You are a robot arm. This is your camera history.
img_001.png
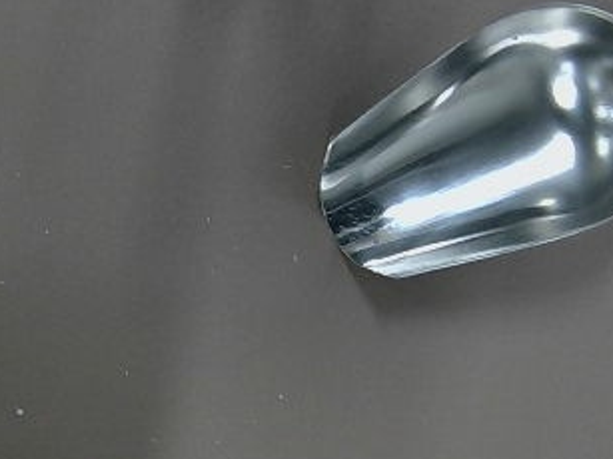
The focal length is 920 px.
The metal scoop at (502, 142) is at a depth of 40 centimeters.
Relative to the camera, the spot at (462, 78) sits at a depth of 41 centimeters.
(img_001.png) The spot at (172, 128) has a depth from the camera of 43 centimeters.
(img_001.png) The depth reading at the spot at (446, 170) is 40 centimeters.
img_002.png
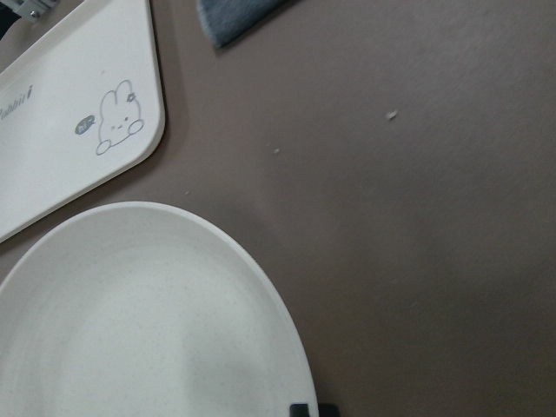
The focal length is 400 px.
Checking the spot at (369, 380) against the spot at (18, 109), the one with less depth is the spot at (369, 380).
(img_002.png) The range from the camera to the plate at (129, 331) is 22 centimeters.
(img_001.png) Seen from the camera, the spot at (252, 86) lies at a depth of 44 centimeters.
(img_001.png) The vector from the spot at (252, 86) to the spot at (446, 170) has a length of 10 centimeters.
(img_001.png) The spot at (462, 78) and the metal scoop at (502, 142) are 3 centimeters apart.
